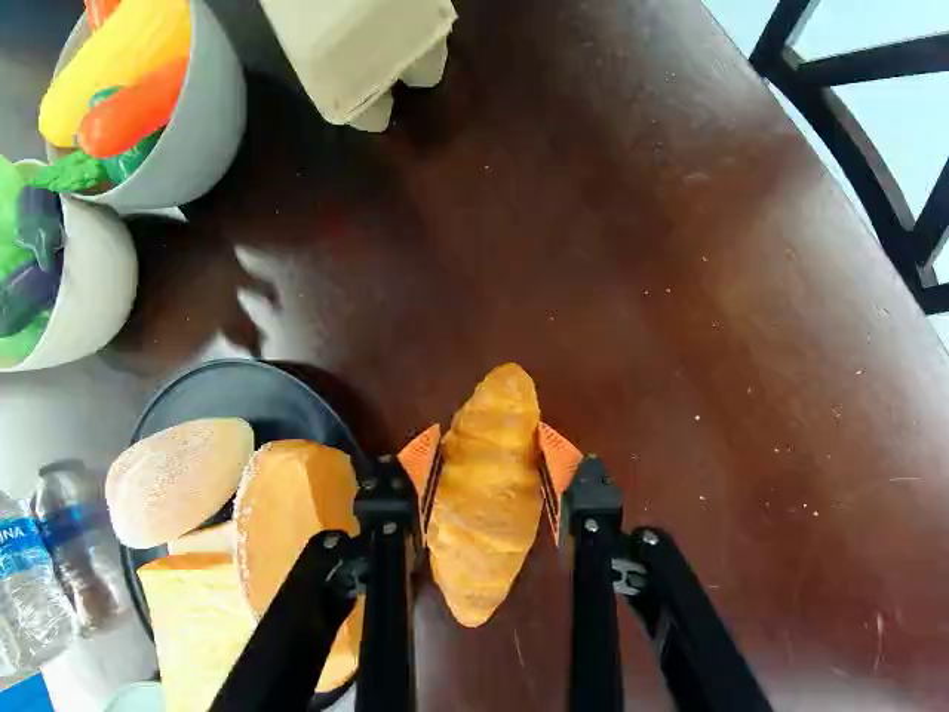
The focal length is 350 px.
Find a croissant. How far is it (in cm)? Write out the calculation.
Location: (487, 519)
Opposite edges: (466, 625), (510, 364)
Span in the image = sqrt((510 - 466)**2 + (625 - 364)**2) = 265 px
Real span ~ 14.0 cm
Depth = focal length * real span / span in the image = 350 * 14.0 / 265 = 18.5 cm
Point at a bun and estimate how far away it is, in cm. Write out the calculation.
Location: (178, 482)
Opposite edges: (159, 431), (204, 522)
Span in the image = sqrt((204 - 159)**2 + (522 - 431)**2) = 102 px
Real span ~ 6.8 cm
Depth = focal length * real span / span in the image = 350 * 6.8 / 102 = 23.3 cm
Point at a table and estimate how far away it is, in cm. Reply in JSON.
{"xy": [682, 445], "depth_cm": 18.6}
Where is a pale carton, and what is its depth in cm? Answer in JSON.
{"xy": [364, 52], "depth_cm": 18.7}
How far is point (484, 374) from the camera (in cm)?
21.7
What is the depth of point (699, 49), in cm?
18.8
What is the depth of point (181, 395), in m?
0.272
